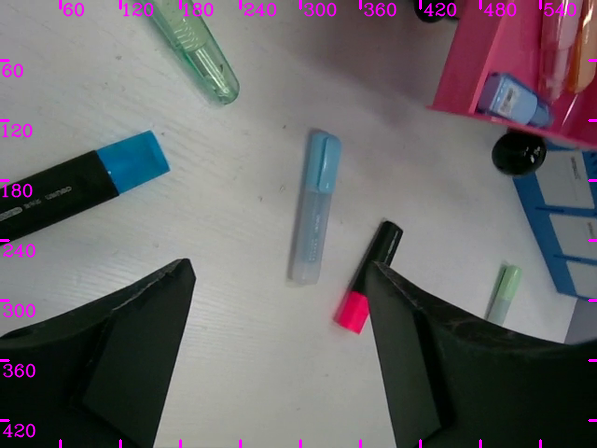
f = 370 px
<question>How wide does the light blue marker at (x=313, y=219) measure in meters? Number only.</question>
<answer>0.023</answer>
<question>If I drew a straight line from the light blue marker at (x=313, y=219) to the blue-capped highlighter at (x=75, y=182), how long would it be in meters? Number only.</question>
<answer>0.160</answer>
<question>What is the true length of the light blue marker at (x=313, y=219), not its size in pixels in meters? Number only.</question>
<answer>0.118</answer>
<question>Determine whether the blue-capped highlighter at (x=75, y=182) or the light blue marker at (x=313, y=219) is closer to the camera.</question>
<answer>blue-capped highlighter</answer>
